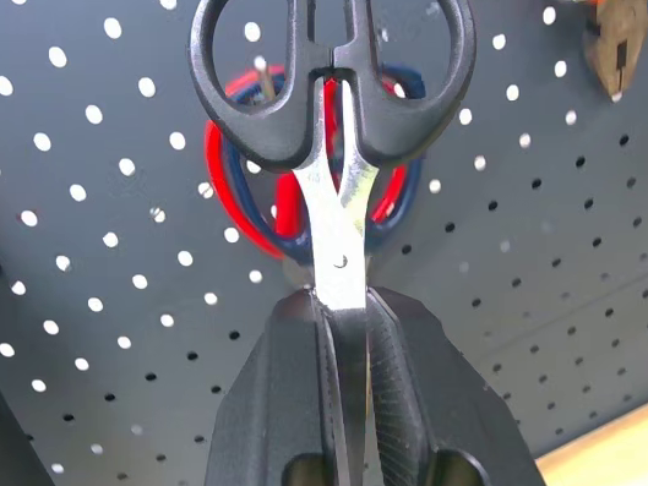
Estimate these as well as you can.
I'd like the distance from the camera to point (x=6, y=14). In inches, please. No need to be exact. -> 7 in
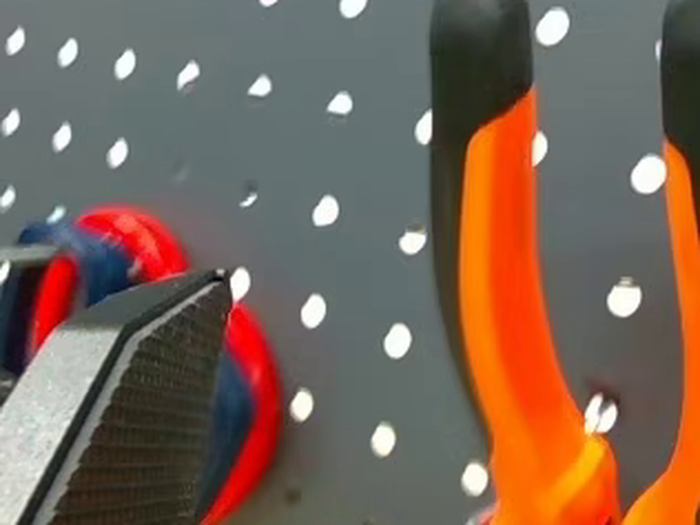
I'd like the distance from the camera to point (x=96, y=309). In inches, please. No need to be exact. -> 3 in
